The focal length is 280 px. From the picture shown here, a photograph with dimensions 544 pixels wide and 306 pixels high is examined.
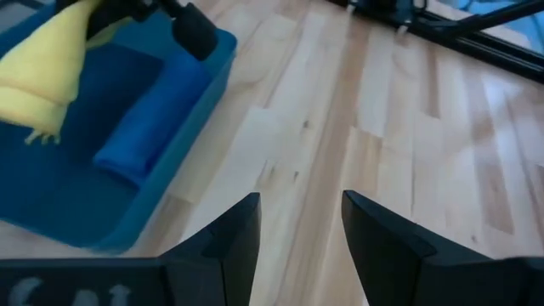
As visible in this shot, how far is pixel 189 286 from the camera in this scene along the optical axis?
1.64 inches

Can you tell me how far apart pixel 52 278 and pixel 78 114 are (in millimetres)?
320

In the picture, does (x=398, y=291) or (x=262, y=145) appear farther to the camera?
(x=262, y=145)

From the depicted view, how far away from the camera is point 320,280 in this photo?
0.252 m

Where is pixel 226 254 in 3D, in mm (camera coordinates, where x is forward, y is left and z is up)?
(60, 11, -22)

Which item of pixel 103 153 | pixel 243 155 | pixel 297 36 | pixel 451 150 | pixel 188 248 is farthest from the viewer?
pixel 297 36

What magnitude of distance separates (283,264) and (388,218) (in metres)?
0.195

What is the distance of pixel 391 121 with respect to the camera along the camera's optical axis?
391mm

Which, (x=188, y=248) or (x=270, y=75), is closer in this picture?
(x=188, y=248)

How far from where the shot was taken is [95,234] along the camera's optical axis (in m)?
0.235

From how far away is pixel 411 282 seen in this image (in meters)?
0.060

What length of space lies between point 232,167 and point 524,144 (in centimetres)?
45.4

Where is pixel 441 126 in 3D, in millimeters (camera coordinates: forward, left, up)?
(408, -249, 44)

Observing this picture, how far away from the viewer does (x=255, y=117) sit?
1.124 feet

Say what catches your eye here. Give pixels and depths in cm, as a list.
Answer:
- blue towel (150, 127): 25.8 cm

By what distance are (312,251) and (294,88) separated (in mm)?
221

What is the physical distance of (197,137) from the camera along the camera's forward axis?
0.310 meters

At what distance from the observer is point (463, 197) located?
0.342 meters
